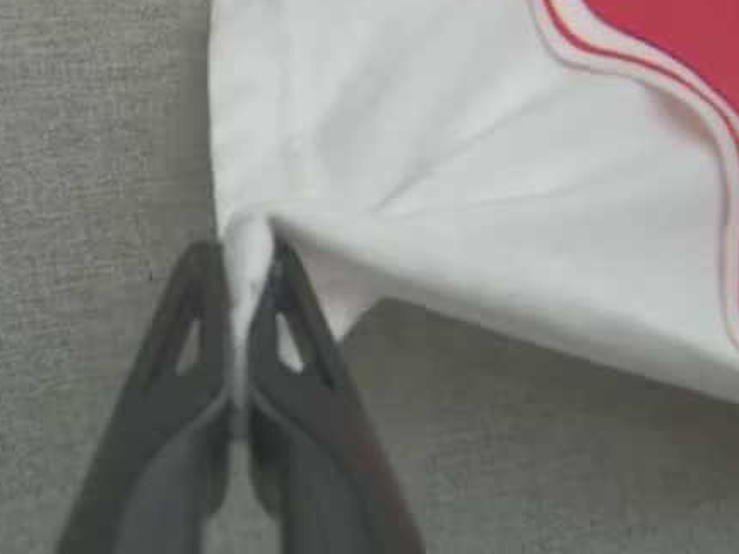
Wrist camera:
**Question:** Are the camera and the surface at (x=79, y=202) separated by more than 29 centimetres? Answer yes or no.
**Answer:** No

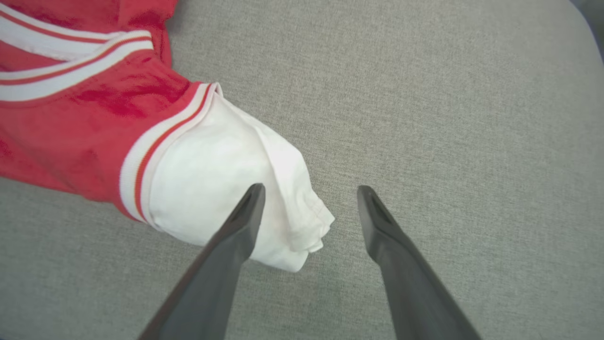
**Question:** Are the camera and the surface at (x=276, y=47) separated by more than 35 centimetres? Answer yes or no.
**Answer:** No

